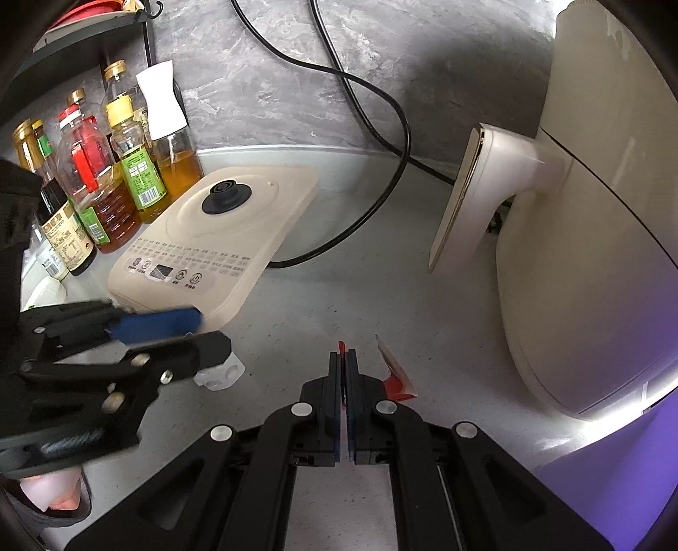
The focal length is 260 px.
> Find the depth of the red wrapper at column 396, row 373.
The red wrapper at column 396, row 373 sits about 12.8 centimeters away.
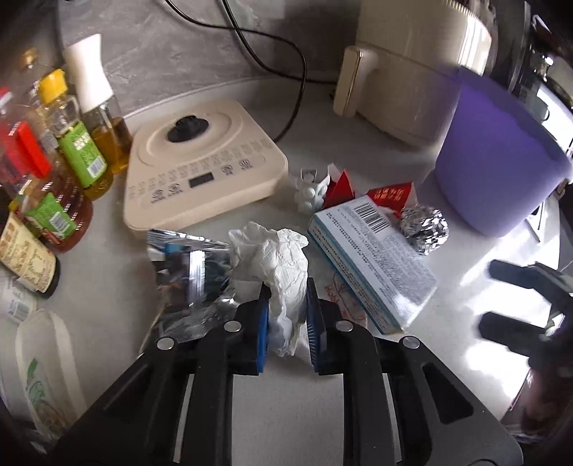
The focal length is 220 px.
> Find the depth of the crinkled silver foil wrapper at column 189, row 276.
The crinkled silver foil wrapper at column 189, row 276 sits about 12.2 centimeters away.
